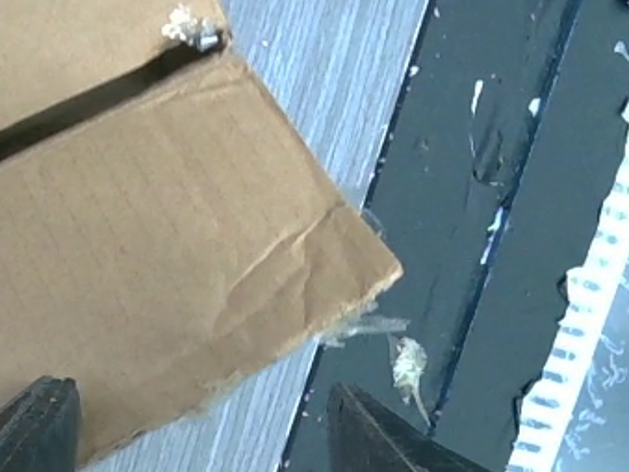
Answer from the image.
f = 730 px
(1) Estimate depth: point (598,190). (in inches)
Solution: 13.1
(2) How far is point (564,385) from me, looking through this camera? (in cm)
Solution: 33.8
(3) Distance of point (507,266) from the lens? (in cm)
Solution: 32.2
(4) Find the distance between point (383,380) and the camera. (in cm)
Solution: 30.9
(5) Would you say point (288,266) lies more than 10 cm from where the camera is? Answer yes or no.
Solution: yes
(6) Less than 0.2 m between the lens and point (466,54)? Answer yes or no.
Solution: no
